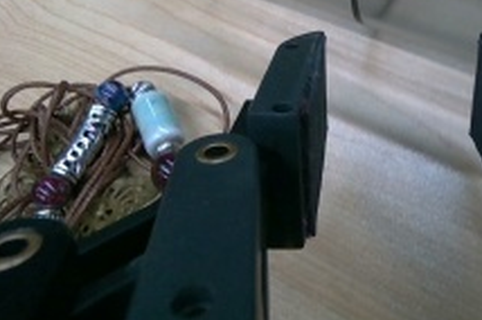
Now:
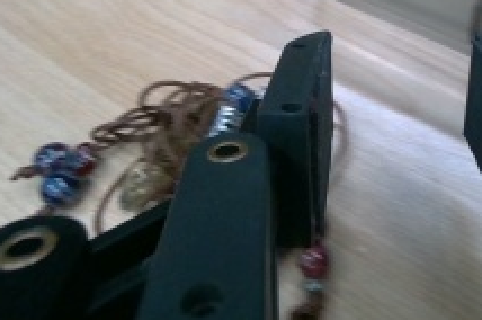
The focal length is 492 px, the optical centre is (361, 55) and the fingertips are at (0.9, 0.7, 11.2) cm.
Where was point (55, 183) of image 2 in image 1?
out of view
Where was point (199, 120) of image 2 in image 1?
[71, 122]
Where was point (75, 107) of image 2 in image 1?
out of view
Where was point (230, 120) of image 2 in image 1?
[98, 119]
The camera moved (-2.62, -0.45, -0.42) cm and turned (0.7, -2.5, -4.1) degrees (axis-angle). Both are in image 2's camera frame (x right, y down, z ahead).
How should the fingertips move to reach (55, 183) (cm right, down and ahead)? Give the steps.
Same point in image 1: out of view, so can't triangulate
Estimated depth ≈ 12.8 cm
Right of the camera ≈ -8.1 cm
Down from the camera ≈ 3.4 cm
From the fingertips = (right, down, depth) - fingertips = (-8.1, 3.4, 12.8) - (0.9, 0.7, 11.2) = (-9.0, 2.7, 1.6) cm
Between the fingers? no
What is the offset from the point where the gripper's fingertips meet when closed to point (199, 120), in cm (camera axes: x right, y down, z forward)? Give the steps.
Same point in image 1: (71, 122)
Lens distortion: small
With the camera's turn undone = (71, 122) rotated by (-0.7, 2.5, 4.1) degrees = (95, 107)
Parallax in x = 95 - 199 = -104 px
Pixels from centre = 95 - 361 = -266 px
Depth = (focal length · move right - pixels from centre · move ahead) / parallax = (492 · (-2.62) - (-266) · (-0.42)) / (-104) = (-1289.04 - 111.72) / (-104) = -1400.76 / (-104) = 13.5 cm
Right of the camera = (x - centre x) · depth / focal length = (199 - 361) · 13.5 / 492 = -4.4 cm
Down from the camera = (y - centre y) · depth / focal length = (120 - 55) · 13.5 / 492 = 1.8 cm
From the fingertips = (right, down, depth) - fingertips = (-4.4, 1.8, 13.5) - (0.9, 0.7, 11.2) = (-5.3, 1.1, 2.3) cm
Between the fingers? no
